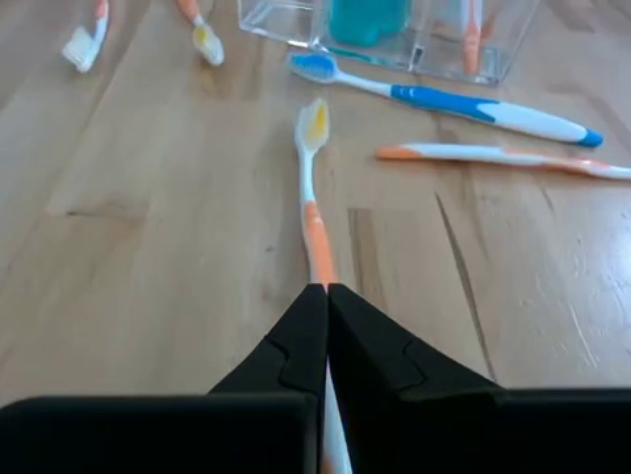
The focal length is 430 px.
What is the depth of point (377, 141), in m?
0.226
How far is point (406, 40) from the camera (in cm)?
28.8
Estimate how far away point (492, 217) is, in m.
0.196
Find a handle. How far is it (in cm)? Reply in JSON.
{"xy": [316, 237], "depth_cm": 17.7}
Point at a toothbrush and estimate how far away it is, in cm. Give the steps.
Position in the image: (313, 66)
Edge pixels: (289, 60), (600, 141)
Span in pixels = √((600 - 289)² + (141 - 60)²) = 321 px
Real span ≈ 18.0 cm
Distance = focal length · real span / span in pixels = 430 · 18.0 / 321 = 24.1 cm
